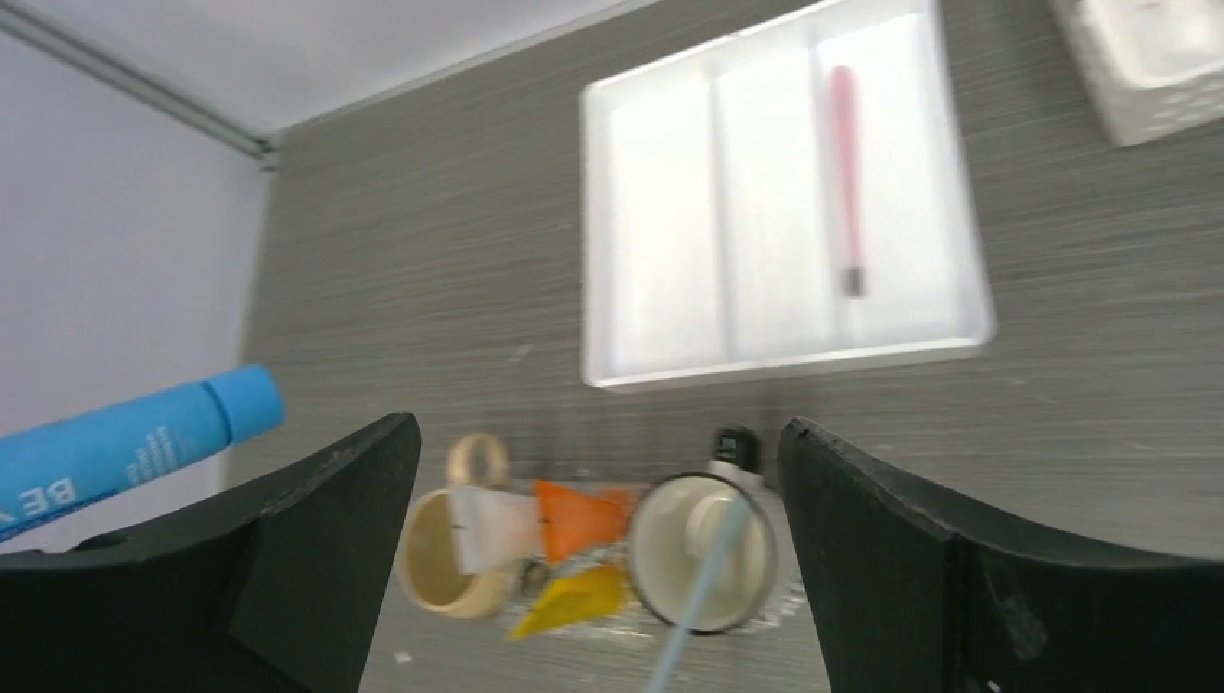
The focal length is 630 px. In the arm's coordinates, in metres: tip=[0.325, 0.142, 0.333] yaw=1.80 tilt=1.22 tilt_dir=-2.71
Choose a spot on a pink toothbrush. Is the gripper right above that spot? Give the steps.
Pink toothbrush: pixel (843, 75)
Where the gripper would land: (832, 501)
Offset right in the picture ≈ 0.045 m
Offset up in the picture ≈ 0.313 m
Picture right, in the arm's axes = (cos(yaw), sin(yaw)) = (cos(1.80), sin(1.80)) = (-0.227, 0.974)
Picture up, in the arm's axes = (-sin(yaw), cos(yaw)) = (-0.974, -0.227)
Move = offset right × picture right + offset up × picture up = 0.045 × (-0.227, 0.974) + 0.313 × (-0.974, -0.227) = (-0.315, -0.027) m
New position = tip + move = (0.325, 0.142) + (-0.315, -0.027) = (0.010, 0.115) m
Distance to move = √((-0.315)² + (-0.027)²) = 0.316 m
Lined up (within 0.02 m)? 0.316 ≥ 0.02, so no
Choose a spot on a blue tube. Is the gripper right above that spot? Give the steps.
Blue tube: pixel (74, 461)
Where the gripper would land: (832, 501)
Offset right in the picture ≈ -0.180 m
Offset up in the picture ≈ 0.000 m
Picture right, in the arm's axes = (cos(yaw), sin(yaw)) = (cos(1.80), sin(1.80)) = (-0.227, 0.974)
Picture up, in the arm's axes = (-sin(yaw), cos(yaw)) = (-0.974, -0.227)
Move = offset right × picture right + offset up × picture up = -0.180 × (-0.227, 0.974) + 0.000 × (-0.974, -0.227) = (0.041, -0.175) m
New position = tip + move = (0.325, 0.142) + (0.041, -0.175) = (0.366, -0.033) m
Distance to move = √(0.041² + (-0.175)²) = 0.180 m
Lined up (within 0.02 m)? 0.180 ≥ 0.02, so no
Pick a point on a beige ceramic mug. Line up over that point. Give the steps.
Beige ceramic mug: pixel (456, 595)
Where the gripper would land: (832, 501)
Offset right in the picture ≈ -0.260 m
Offset up in the picture ≈ -0.063 m
Picture right, in the arm's axes = (cos(yaw), sin(yaw)) = (cos(1.80), sin(1.80)) = (-0.227, 0.974)
Picture up, in the arm's axes = (-sin(yaw), cos(yaw)) = (-0.974, -0.227)
Move = offset right × picture right + offset up × picture up = -0.260 × (-0.227, 0.974) + (-0.063) × (-0.974, -0.227) = (0.120, -0.239) m
New position = tip + move = (0.325, 0.142) + (0.120, -0.239) = (0.445, -0.097) m
Distance to move = √(0.120² + (-0.239)²) = 0.267 m
Lined up to begin with (within 0.02 m)? 0.267 ≥ 0.02, so no
